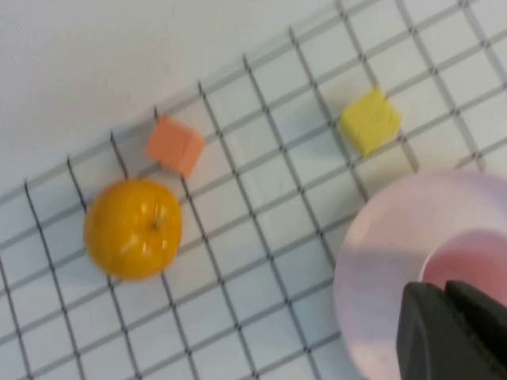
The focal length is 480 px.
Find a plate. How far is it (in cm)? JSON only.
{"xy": [423, 210], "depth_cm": 40.8}
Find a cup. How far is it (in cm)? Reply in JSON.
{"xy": [472, 257], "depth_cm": 38.7}
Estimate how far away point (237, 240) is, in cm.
45.9
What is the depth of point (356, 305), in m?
0.401
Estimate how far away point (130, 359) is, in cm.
45.4
